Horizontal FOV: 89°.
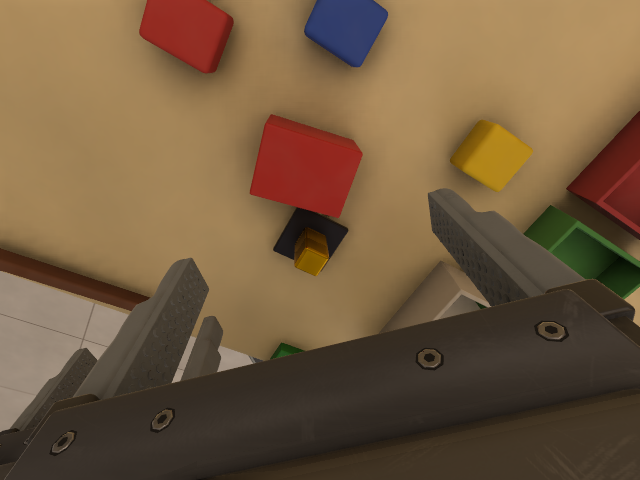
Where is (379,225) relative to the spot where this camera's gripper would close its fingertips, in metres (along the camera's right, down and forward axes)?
(0.067, -0.017, 0.193)

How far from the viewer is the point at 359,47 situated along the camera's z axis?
24.2 cm

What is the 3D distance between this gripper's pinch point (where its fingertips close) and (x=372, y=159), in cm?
18.6

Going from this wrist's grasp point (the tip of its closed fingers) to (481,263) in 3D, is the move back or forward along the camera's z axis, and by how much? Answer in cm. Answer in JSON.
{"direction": "back", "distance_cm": 4.9}

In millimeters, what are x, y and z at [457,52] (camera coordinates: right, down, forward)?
(115, -157, 272)

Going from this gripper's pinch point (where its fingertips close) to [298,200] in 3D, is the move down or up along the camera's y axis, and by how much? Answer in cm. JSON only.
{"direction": "up", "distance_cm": 3.5}

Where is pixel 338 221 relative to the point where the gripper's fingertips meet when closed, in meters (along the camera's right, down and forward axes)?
(0.023, -0.021, 0.189)

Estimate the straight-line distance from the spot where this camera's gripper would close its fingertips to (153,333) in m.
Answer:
0.074

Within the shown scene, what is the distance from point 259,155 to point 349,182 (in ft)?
0.248

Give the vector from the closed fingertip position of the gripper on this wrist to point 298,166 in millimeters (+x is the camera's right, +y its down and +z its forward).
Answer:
(-13, -61, 108)

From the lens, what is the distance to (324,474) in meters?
0.045

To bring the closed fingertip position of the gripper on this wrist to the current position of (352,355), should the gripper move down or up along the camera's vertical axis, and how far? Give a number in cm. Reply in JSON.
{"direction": "down", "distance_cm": 2.0}

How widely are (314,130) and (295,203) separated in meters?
0.065

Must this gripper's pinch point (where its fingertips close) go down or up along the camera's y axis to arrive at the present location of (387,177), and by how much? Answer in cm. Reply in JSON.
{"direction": "up", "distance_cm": 6.3}

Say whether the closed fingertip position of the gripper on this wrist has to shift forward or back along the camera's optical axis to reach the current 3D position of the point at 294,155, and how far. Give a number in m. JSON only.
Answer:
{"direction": "forward", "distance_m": 0.104}

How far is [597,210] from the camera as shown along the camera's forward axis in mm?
346

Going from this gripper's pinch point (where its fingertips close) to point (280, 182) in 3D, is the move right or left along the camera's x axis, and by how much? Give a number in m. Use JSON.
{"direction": "left", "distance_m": 0.029}

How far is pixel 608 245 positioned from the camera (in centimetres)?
32.5

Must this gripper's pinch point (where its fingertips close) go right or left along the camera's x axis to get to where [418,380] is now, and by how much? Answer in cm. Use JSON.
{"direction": "right", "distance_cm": 2.0}

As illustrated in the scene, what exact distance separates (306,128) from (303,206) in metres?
0.066
